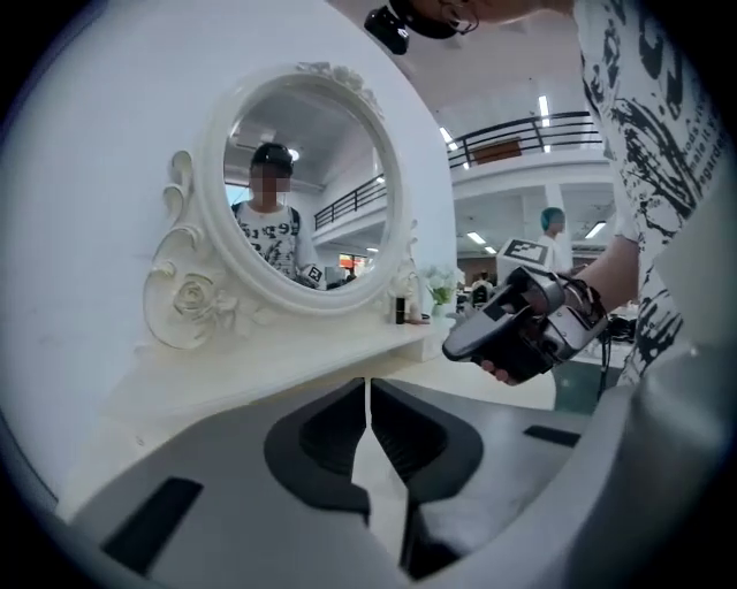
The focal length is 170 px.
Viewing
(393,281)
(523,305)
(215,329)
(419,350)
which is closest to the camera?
(523,305)

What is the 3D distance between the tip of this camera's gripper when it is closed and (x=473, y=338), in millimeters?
103

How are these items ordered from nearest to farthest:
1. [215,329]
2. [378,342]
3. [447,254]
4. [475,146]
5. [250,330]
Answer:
[215,329] → [250,330] → [378,342] → [447,254] → [475,146]

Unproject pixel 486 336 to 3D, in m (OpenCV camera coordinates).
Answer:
(0.114, 0.040, 0.146)

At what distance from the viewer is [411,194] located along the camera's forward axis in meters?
0.507

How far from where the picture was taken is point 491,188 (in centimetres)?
214.3

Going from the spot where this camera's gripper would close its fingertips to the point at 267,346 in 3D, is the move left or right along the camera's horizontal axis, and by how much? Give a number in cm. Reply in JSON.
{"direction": "left", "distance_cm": 18.2}

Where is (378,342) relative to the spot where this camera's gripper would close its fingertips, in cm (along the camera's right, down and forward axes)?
(1.1, 4.0, 22.0)

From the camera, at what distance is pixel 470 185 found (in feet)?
7.815

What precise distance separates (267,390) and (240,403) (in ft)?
0.116

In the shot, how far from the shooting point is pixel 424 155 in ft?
2.198

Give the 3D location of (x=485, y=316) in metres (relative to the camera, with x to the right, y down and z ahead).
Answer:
(0.118, 0.023, 0.155)

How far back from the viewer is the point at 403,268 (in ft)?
1.679

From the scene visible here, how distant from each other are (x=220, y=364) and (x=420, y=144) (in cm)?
103.9

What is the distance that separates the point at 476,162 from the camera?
234.1 cm

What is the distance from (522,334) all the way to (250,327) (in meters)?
0.375

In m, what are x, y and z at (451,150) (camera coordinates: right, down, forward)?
(1.589, -2.759, 2.549)

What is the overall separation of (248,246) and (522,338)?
38.4 centimetres

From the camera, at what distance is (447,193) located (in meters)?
0.895

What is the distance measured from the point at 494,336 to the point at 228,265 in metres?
0.355

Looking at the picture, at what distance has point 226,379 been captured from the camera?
0.564ft

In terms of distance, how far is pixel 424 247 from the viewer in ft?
2.071

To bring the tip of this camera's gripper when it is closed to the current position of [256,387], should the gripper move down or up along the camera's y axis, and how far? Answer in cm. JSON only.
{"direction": "down", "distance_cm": 5.5}

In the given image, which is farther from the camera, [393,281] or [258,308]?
[393,281]

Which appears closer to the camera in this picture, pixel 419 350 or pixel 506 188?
pixel 419 350

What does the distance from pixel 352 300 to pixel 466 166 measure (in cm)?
360.1

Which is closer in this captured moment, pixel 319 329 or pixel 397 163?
pixel 319 329
